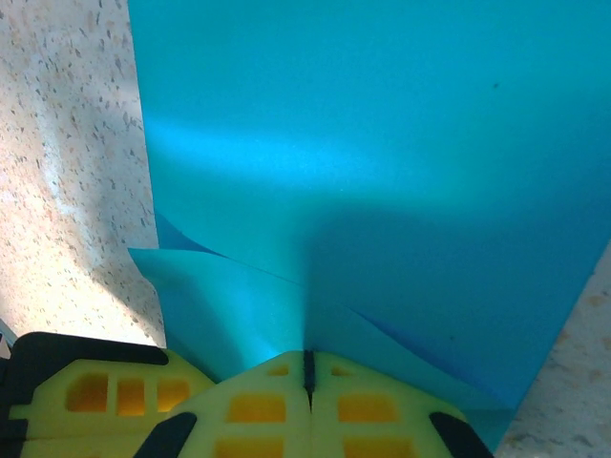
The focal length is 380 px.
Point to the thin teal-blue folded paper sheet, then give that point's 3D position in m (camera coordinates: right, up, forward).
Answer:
[382,143], at (0.013, 0.015, 0.063)

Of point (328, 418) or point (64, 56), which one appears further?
point (64, 56)

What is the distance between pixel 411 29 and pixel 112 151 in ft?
0.322

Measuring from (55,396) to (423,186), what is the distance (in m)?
0.096

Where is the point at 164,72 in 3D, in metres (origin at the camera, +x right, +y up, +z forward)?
(-0.034, 0.038, 0.089)

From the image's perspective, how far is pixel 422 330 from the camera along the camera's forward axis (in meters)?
0.072

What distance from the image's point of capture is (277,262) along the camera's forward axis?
0.293 feet

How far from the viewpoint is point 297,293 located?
0.089m

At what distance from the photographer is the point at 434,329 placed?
0.232 ft

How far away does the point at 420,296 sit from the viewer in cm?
7.0

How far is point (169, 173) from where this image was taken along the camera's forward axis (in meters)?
0.101

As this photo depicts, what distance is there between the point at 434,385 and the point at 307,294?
3.3 centimetres

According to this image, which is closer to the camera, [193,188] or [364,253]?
[364,253]

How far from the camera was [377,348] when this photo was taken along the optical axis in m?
0.080

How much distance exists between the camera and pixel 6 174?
0.183 metres

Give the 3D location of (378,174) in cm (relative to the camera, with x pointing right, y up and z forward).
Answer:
(1.3, 1.0, 6.6)

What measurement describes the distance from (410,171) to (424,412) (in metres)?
0.041

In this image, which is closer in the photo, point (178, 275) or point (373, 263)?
point (373, 263)
